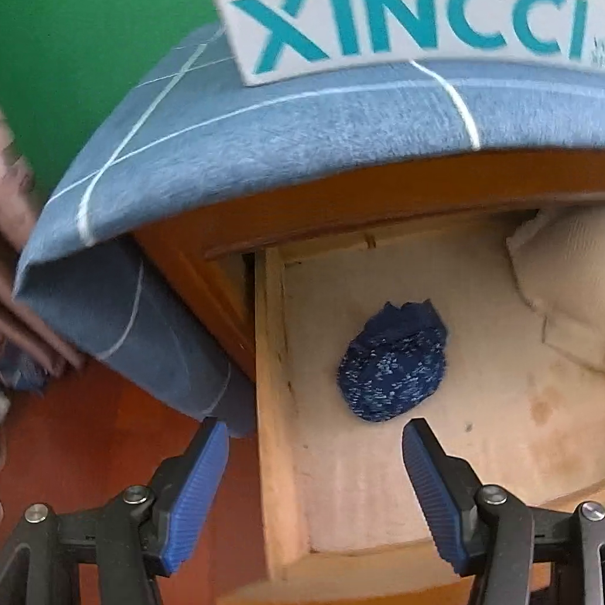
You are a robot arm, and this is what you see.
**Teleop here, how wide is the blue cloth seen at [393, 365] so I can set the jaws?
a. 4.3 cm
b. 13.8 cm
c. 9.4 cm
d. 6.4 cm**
c.

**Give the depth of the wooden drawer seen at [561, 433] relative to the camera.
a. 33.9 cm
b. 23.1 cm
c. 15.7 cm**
b.

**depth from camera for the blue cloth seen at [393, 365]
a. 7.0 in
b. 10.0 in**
b.

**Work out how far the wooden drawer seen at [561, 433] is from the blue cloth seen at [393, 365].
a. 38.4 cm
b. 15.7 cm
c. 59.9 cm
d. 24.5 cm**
b.

